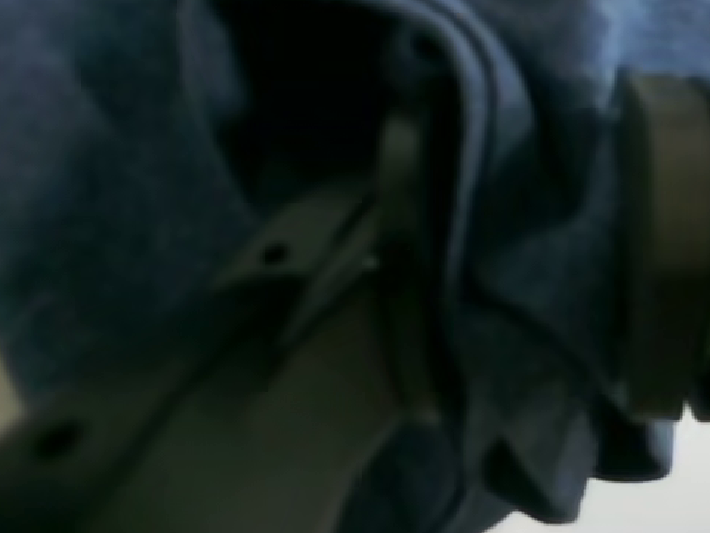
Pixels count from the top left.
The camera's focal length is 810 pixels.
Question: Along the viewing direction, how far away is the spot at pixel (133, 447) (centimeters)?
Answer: ~6.9 cm

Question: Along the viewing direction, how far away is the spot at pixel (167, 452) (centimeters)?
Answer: ~7.0 cm

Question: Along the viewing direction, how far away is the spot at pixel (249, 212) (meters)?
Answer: ~0.132 m

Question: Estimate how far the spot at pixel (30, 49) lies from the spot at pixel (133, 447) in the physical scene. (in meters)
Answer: ~0.092 m

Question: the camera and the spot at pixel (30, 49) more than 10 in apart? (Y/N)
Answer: N

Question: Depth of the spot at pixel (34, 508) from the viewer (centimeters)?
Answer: ~6.6 cm

